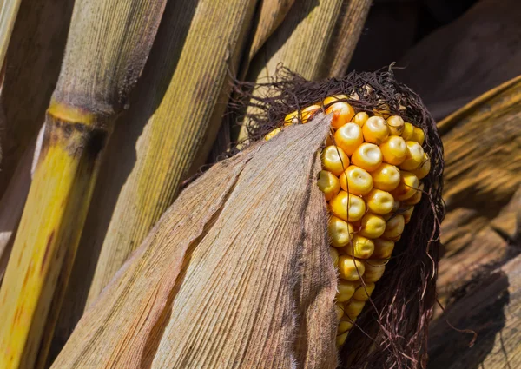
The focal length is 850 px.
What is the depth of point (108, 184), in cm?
26.1
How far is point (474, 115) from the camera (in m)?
0.276
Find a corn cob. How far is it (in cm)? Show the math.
Pixel: (366, 195)
Opposite edges: (341, 345), (369, 112)
Apparent size = √((369 - 341)² + (345 - 112)²) = 235 px
Real size ≈ 5.8 cm
Depth = focal length · real size / apparent size = 850 · 5.8 / 235 = 21.0 cm
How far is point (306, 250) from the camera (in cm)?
20.5
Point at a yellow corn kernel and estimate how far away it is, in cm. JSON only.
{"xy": [347, 207], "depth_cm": 20.6}
